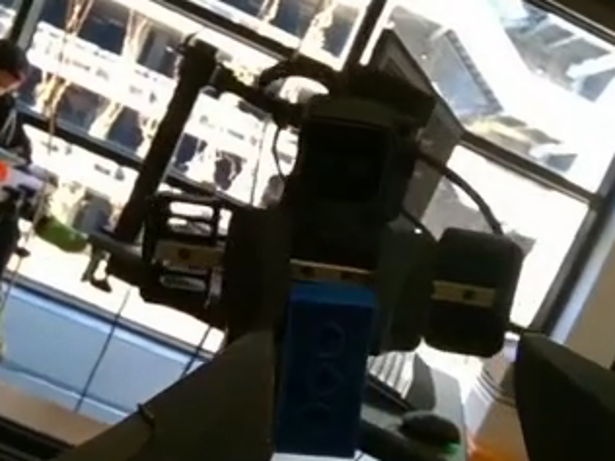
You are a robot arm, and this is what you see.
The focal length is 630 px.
Let me know the depth of the point at (76, 395). Answer in m. Number only. Answer: 2.58
Estimate how far from the lens the point at (506, 401) is. Answer in m. Number only. Answer: 3.37
depth of the point at (468, 74)
Answer in m. Number only. Answer: 3.57
In this picture, how far from the camera is the point at (191, 452) in m? Number only. Answer: 0.06
What's the distance to the point at (508, 111) from the camera position in m? Number only. Answer: 3.60
the point at (137, 393) further from lens than the point at (594, 454) Answer: Yes
